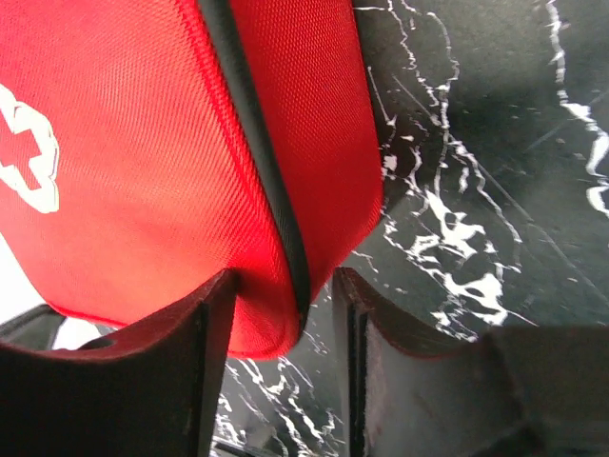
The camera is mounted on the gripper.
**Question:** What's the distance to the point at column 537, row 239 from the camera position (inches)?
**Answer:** 6.6

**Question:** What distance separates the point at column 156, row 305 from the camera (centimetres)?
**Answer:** 18.1

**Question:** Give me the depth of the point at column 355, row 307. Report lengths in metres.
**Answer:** 0.103

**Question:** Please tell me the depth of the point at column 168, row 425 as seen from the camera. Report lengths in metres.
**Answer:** 0.074

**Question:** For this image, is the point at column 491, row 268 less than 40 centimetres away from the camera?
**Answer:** yes

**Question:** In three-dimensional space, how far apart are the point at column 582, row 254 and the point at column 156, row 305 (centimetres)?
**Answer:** 19.5

